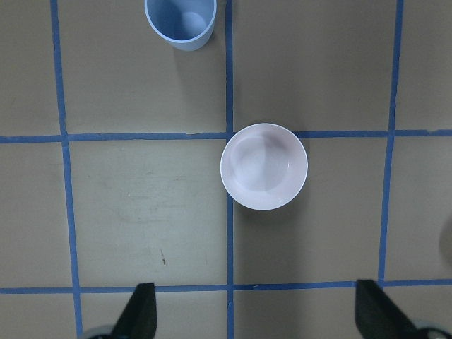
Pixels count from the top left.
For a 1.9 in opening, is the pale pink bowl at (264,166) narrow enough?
Nope.
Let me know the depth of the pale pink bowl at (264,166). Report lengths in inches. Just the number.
18.8
